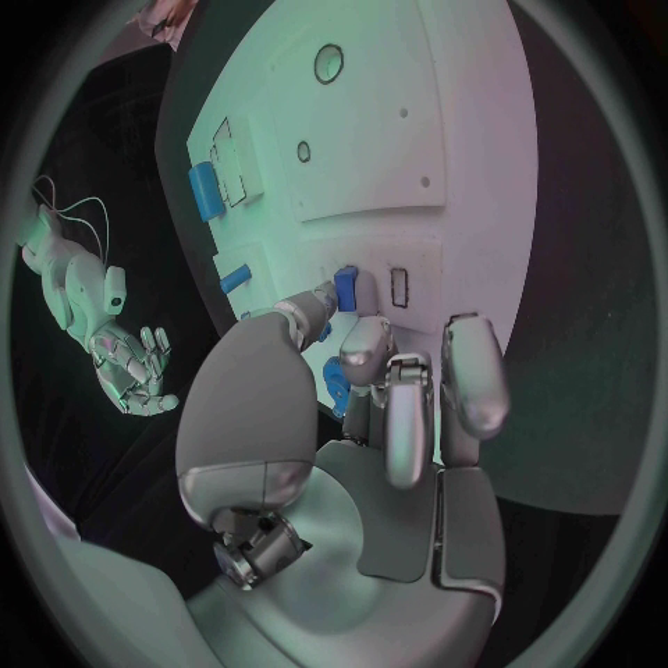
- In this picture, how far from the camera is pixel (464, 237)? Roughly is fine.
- 9 cm.
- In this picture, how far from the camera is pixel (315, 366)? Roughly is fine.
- 24 cm.
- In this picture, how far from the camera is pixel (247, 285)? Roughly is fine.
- 22 cm.
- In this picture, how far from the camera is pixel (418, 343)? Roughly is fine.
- 14 cm.
